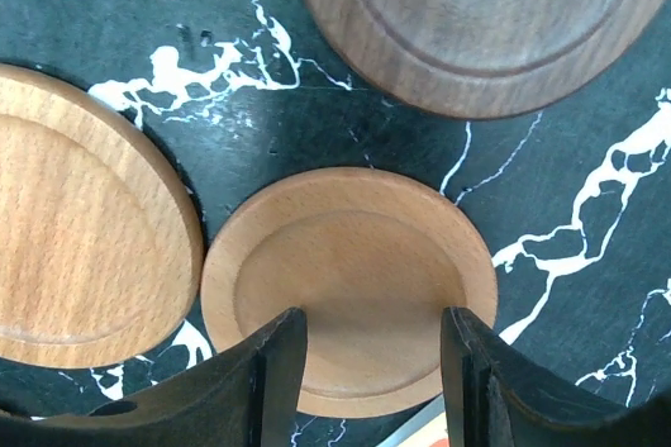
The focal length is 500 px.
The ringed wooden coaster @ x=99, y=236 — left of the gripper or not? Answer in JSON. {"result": true}
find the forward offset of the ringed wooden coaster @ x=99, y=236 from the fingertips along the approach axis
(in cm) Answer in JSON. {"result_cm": 0.9}
